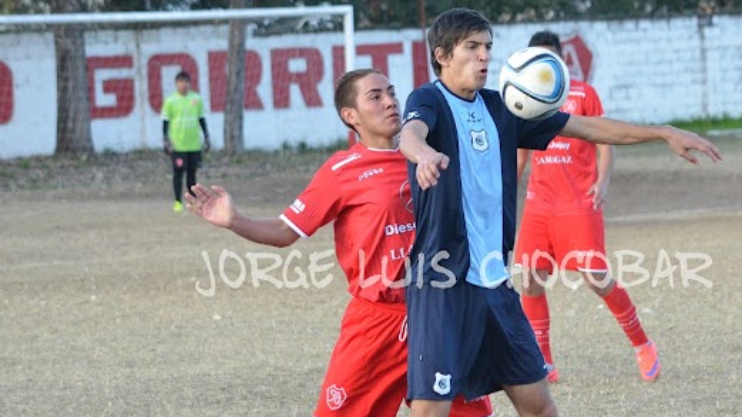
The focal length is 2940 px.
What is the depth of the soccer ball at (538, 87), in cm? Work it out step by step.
Edges: (534, 46), (534, 119)
True span ≈ 26.0 cm
Span in pixels = 119 − 46 = 73 px
Distance from the camera = focal length × true span / span in pixels = 2940 × 26.0 / 73 = 1047.1 cm
